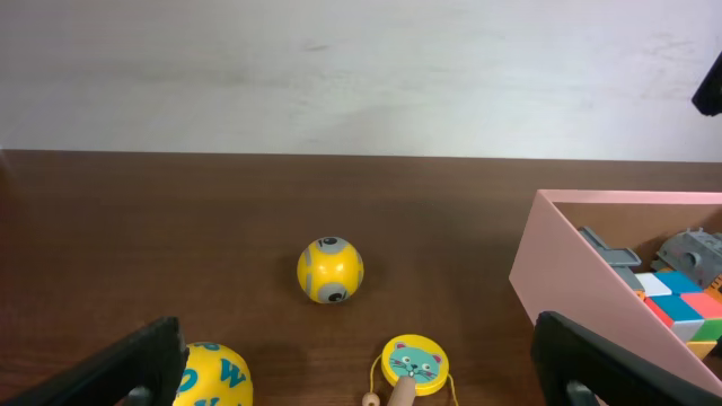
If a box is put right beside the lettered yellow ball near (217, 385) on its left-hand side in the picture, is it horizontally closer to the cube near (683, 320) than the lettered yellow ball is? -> no
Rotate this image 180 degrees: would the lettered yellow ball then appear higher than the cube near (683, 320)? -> yes
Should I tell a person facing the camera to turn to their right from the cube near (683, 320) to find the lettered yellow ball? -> yes
